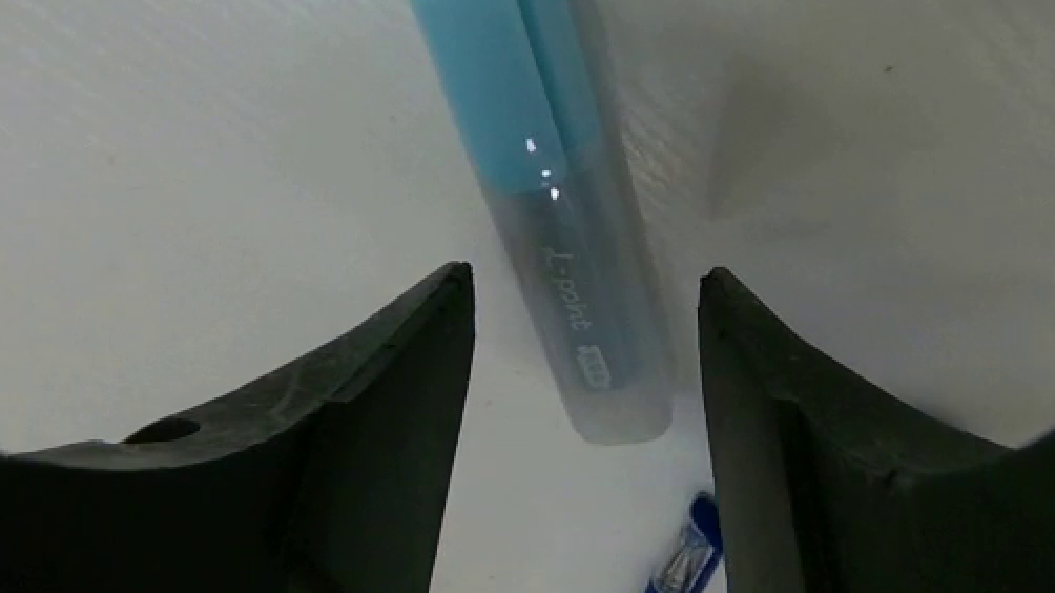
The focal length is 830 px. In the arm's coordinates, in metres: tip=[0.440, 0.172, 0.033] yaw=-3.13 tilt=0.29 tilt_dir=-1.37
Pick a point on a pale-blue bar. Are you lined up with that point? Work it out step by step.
Pale-blue bar: at (534, 226)
Spot straight below the gripper: (584, 270)
Gap right in the image ≈ -0.009 m
Gap up in the image ≈ 0.012 m
Image right, in the arm's axes = (cos(yaw), sin(yaw)) = (cos(-3.13), sin(-3.13)) = (-1.000, -0.012)
Image up, in the arm's axes = (-sin(yaw), cos(yaw)) = (0.012, -1.000)
Move = gap right × image right + gap up × image up = -0.009 × (-1.000, -0.012) + 0.012 × (0.012, -1.000) = (0.009, -0.012) m
New position = tip + move = (0.440, 0.172) + (0.009, -0.012) = (0.449, 0.160) m
Length of the move = √(0.009² + (-0.012)²) = 0.015 m
Lined up (within 0.02 m)? 0.015 < 0.02, so yes
